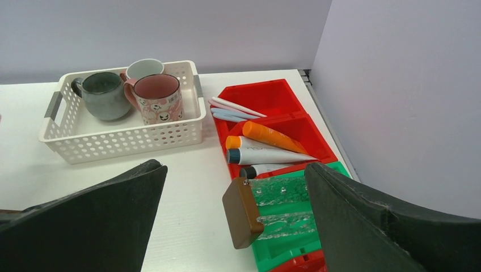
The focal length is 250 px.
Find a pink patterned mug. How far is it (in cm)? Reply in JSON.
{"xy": [152, 93], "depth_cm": 45.4}
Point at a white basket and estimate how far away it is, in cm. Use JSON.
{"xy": [87, 139], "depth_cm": 43.3}
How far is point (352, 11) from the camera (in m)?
0.537
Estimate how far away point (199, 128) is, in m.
0.493
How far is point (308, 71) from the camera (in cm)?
76.0
